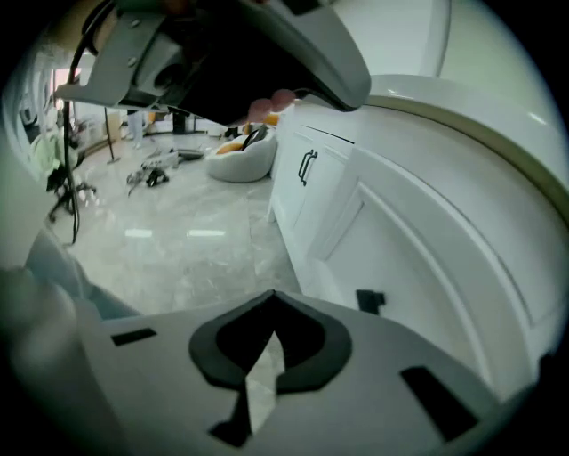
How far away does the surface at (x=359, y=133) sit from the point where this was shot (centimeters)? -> 22.2 cm.
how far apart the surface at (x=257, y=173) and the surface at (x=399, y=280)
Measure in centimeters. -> 150.7 cm.
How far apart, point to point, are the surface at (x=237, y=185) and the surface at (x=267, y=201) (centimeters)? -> 40.8 cm.
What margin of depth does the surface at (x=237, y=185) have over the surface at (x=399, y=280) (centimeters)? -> 115.3 cm.
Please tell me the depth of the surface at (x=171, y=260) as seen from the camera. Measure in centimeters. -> 63.9 cm.
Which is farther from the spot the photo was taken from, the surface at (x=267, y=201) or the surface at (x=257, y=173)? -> The surface at (x=257, y=173).
